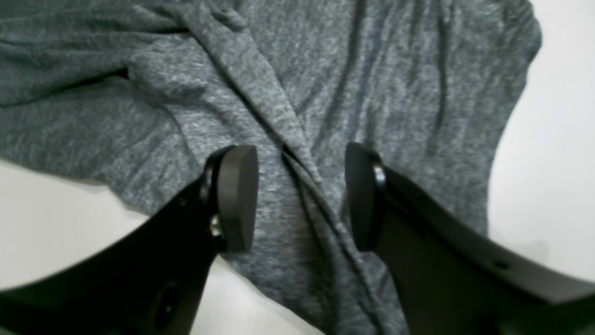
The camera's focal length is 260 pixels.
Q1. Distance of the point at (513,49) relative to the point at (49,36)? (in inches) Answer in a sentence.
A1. It comes to 14.2 in.

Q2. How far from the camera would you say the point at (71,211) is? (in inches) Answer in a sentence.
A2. That's 7.2 in.

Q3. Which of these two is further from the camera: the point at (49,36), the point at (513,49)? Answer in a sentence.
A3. The point at (49,36), it's more distant.

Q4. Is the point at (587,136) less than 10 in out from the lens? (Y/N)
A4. Y

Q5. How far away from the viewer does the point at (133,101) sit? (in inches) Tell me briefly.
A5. Around 7.7 in.

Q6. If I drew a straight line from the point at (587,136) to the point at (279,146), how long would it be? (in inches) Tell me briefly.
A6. Roughly 6.7 in.

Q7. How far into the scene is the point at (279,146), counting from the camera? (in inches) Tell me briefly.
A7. Maybe 6.4 in.

